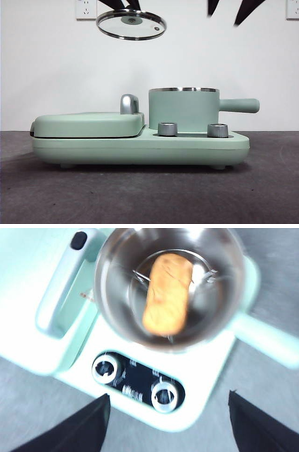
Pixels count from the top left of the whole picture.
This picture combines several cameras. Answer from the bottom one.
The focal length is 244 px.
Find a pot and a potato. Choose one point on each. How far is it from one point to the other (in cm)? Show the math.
Pot: at (112, 289), depth ≈ 26.5 cm
Potato: at (166, 295), depth ≈ 25.1 cm
Gap across the image ≈ 5.9 cm
Depth gap = 26.5 - 25.1 = 1.4 cm
Straight-line distance = √(gap across the image² + depth gap²) = √(5.9² + 1.4²) = 6.1 cm
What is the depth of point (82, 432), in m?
0.09
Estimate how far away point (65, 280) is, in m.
0.28
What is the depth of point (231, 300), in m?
0.24
